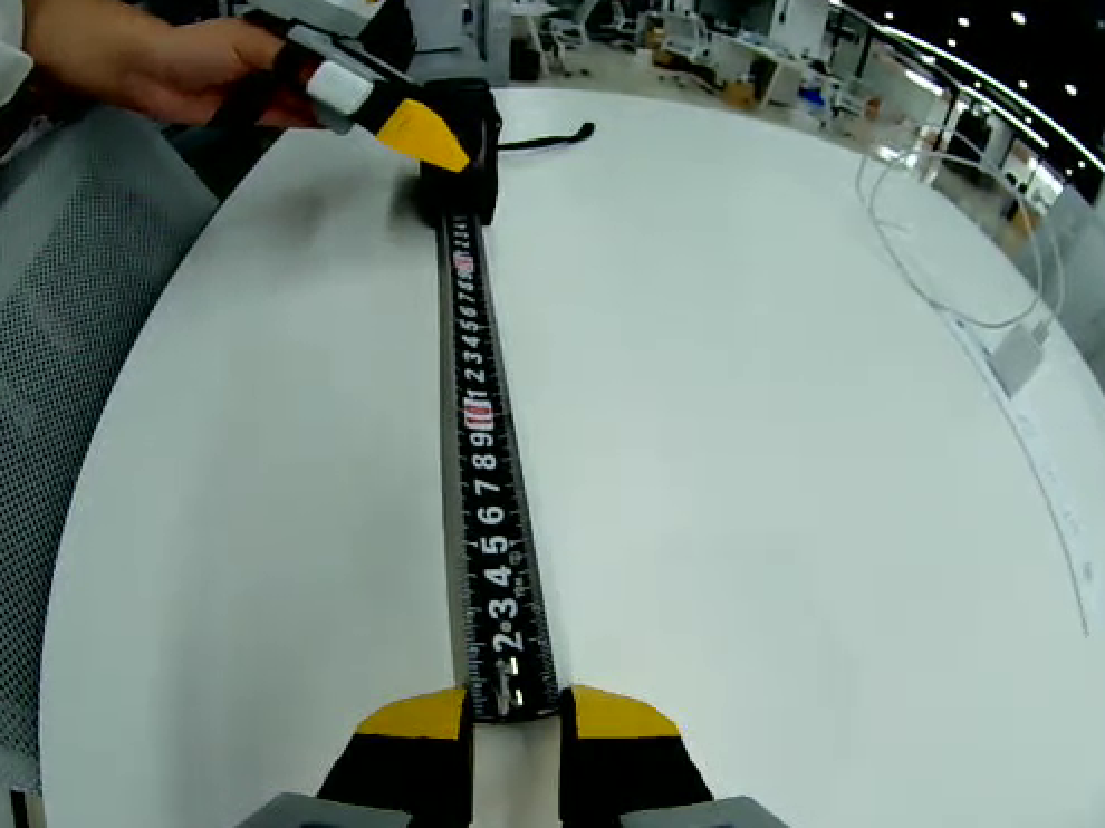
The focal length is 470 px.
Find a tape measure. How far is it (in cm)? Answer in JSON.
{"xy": [510, 672], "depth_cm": 11.2}
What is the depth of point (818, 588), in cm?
14.7
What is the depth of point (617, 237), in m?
0.257
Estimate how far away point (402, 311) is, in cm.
21.6
